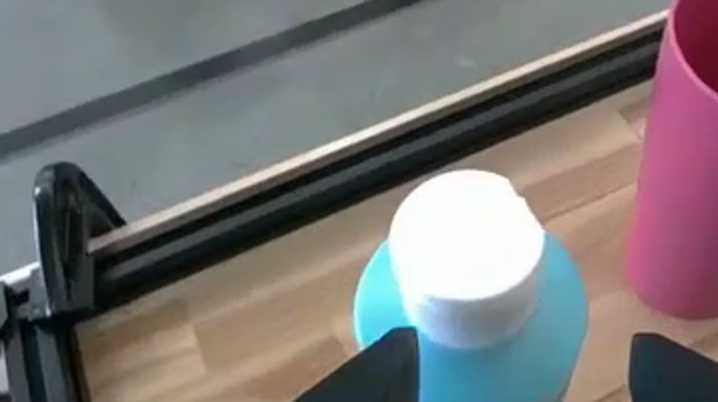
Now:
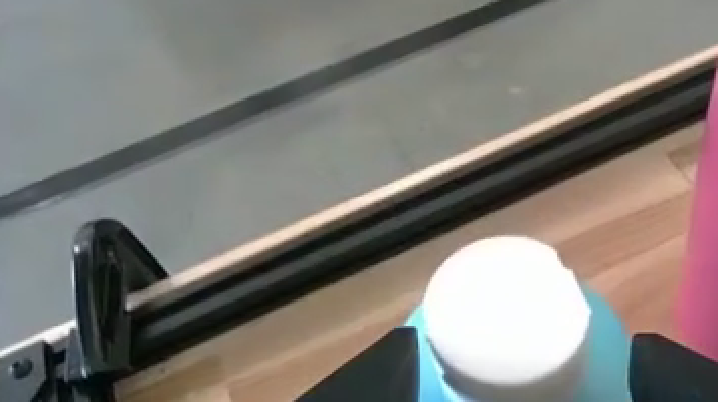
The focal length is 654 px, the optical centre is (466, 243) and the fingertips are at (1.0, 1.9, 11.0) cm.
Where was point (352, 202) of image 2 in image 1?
[311, 153]
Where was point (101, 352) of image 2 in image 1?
[65, 292]
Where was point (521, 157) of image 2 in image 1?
[479, 110]
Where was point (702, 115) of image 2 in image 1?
[653, 68]
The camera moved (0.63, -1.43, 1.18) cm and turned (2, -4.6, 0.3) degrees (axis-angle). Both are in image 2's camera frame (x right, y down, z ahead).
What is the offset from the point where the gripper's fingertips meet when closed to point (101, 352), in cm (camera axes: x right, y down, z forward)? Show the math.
In image 1: (65, 292)
Lens distortion: small
Corrected for the turn = (65, 292) rotated by (-2, 4.6, -0.3) degrees = (133, 314)
Parallax in y = 314 - 352 = -38 px
Pixels from centre = 314 - 243 = 71 px
Depth = (focal length * move down - pixels from centre * move ahead) / parallax = (654 * (-1.43) - 71 * 1.18) / (-38) = (-935.22 - 83.78) / (-38) = -1019 / (-38) = 26.8 cm
Right of the camera = (x - centre x) * depth / focal length = (101 - 466) * 26.8 / 654 = -15.0 cm
Down from the camera = (y - centre y) * depth / focal length = (352 - 243) * 26.8 / 654 = 4.5 cm
From the fingertips = (right, down, depth) - fingertips = (-15.0, 4.5, 26.8) - (1.0, 1.9, 11.0) = (-16.0, 2.6, 15.8) cm
Is that point where the fingertips would close? no
